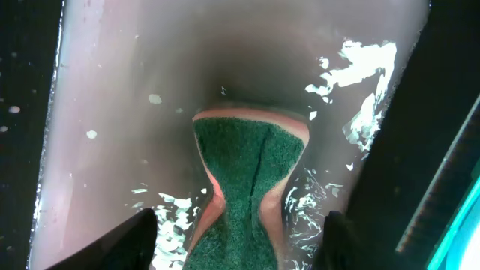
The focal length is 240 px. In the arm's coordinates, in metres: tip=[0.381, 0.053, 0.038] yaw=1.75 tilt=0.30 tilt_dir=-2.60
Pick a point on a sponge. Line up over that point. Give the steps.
Sponge: at (251, 172)
Where the gripper would land: (239, 218)
Error right in the image ≈ 0.005 m
Error up in the image ≈ 0.020 m
Image right, in the arm's axes = (cos(yaw), sin(yaw)) = (cos(1.75), sin(1.75)) = (-0.178, 0.984)
Image up, in the arm's axes = (-sin(yaw), cos(yaw)) = (-0.984, -0.178)
Move = error right × image right + error up × image up = 0.005 × (-0.178, 0.984) + 0.020 × (-0.984, -0.178) = (-0.021, 0.001) m
Target = tip + move = (0.381, 0.053) + (-0.021, 0.001) = (0.360, 0.054) m
Distance to move = √((-0.021)² + 0.001²) = 0.021 m
Lined up before moving (within 0.02 m)? 0.021 ≥ 0.02, so no
